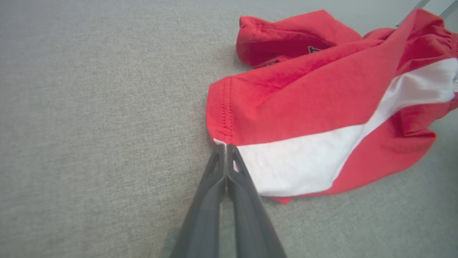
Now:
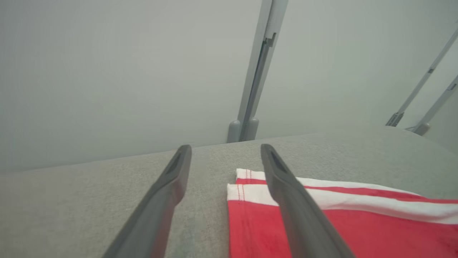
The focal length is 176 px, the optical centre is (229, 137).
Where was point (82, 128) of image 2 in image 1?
out of view
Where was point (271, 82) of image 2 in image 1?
out of view
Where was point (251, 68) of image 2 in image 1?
out of view
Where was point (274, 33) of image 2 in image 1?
out of view
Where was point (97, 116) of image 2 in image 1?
out of view
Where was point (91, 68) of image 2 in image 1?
out of view
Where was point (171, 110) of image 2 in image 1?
out of view
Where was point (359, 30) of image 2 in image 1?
out of view
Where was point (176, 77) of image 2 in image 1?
out of view
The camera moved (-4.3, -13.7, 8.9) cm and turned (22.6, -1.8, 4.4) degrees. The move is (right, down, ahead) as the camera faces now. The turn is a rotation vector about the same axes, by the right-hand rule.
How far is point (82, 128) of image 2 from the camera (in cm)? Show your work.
Same point in image 1: out of view, so can't triangulate
Estimated depth ≈ 40.1 cm
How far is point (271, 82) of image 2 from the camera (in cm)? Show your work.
Same point in image 1: out of view, so can't triangulate
Estimated depth ≈ 55.7 cm
